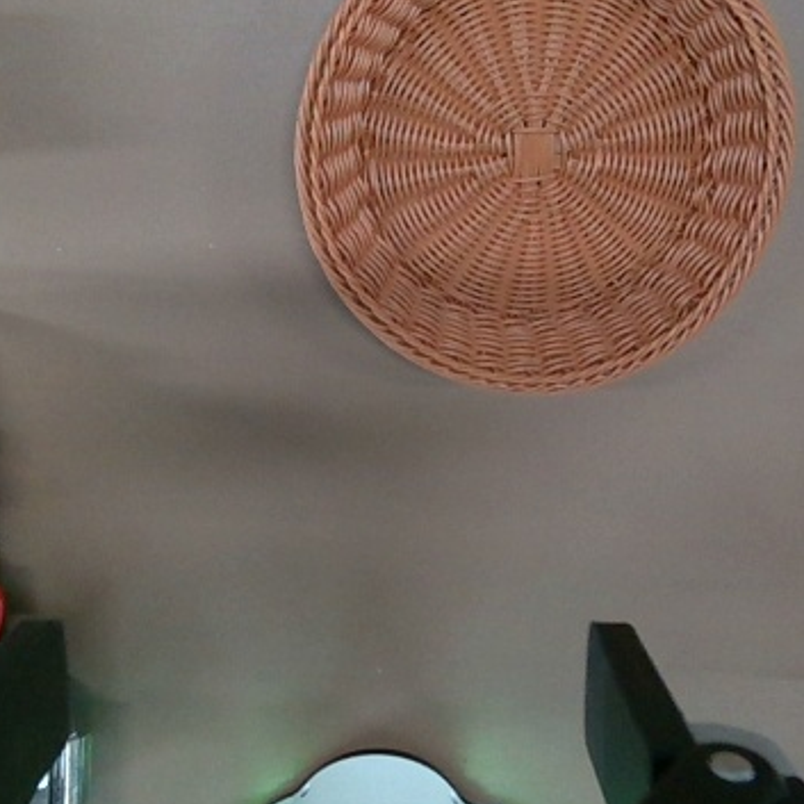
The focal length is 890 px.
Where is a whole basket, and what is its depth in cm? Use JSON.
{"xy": [547, 112], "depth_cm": 55.1}
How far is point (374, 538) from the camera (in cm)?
66.1
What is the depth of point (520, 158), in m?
0.560
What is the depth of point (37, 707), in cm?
13.7
